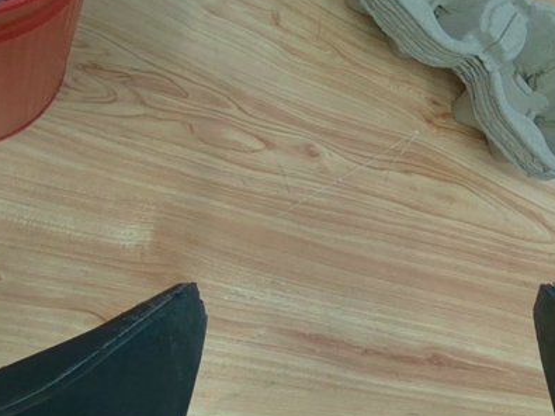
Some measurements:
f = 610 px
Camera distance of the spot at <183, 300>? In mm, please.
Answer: 138 mm
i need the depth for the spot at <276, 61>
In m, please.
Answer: 0.375 m
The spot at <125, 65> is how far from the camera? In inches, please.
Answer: 13.3 in
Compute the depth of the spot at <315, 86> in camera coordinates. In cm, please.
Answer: 38.3 cm
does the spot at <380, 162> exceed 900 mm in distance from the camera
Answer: nope
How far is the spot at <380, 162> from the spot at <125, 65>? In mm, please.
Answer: 163 mm
